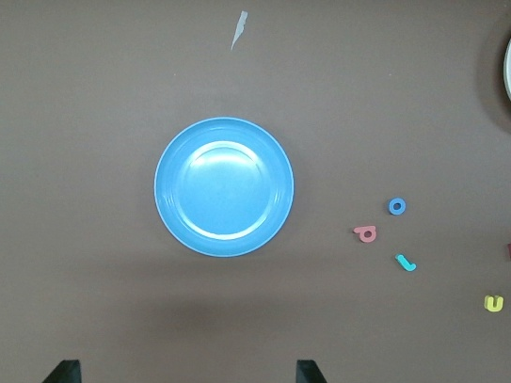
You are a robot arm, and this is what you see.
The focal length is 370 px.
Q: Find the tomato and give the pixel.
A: not found
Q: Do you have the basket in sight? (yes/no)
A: no
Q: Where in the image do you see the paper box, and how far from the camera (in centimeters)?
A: not in the image
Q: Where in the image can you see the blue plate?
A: (224, 186)
